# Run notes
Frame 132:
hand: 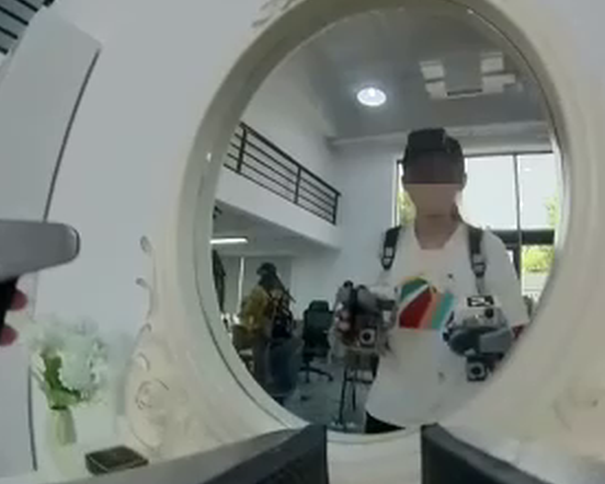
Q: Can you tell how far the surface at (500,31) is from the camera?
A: ~11.9 inches
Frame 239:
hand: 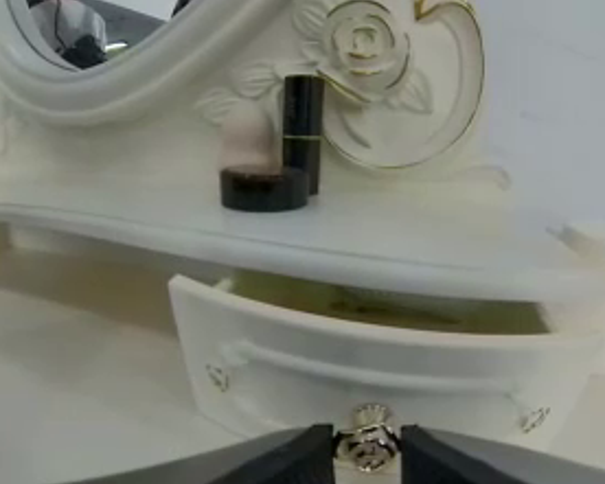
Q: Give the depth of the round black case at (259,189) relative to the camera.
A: ~6.8 inches
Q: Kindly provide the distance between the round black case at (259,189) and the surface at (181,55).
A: ~5.9 inches
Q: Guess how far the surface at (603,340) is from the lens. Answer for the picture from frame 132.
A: ~7.2 inches
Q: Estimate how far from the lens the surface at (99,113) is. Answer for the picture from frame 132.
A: ~31.5 inches
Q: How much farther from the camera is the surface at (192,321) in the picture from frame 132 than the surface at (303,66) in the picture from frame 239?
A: 7.3 inches
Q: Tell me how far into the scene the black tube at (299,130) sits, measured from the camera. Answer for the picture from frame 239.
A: ~8.0 inches
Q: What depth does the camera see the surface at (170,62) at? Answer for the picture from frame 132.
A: ~25.0 inches
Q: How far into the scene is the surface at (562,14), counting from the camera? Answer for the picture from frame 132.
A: ~9.7 inches
